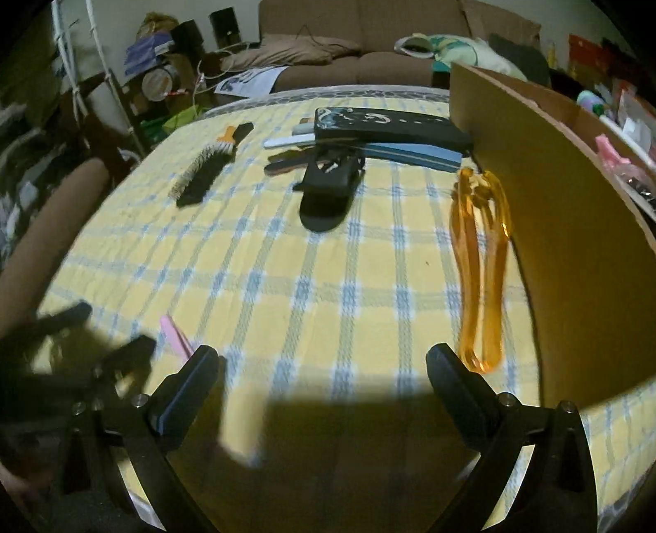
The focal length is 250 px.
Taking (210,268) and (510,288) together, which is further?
(210,268)

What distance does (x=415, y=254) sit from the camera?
0.146 meters

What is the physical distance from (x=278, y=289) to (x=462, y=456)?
12.8 centimetres

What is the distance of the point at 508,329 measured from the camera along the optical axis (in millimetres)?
108

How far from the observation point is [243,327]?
0.421 feet

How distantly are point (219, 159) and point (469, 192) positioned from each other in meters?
0.246

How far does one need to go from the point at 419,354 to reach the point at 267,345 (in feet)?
0.244

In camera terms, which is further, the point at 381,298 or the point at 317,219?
the point at 317,219

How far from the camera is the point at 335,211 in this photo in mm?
173

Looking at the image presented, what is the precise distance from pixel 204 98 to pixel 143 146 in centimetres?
39.4

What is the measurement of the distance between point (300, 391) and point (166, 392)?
0.198ft

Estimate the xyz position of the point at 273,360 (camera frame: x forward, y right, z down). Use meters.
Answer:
(0.115, -0.026, 0.045)

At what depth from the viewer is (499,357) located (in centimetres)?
9.9

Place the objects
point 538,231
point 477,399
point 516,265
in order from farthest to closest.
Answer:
point 516,265, point 538,231, point 477,399

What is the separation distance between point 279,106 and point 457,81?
28.4 cm

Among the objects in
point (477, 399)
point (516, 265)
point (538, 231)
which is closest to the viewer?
point (477, 399)

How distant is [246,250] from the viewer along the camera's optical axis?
0.162 m

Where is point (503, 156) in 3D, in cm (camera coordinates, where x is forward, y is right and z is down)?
(14.0, 12.9, -8.1)

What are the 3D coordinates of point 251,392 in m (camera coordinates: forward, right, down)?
(0.106, -0.036, 0.059)

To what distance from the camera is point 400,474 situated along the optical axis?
76mm

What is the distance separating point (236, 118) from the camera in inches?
14.59

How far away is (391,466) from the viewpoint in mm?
79

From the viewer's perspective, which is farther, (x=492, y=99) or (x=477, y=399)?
(x=492, y=99)
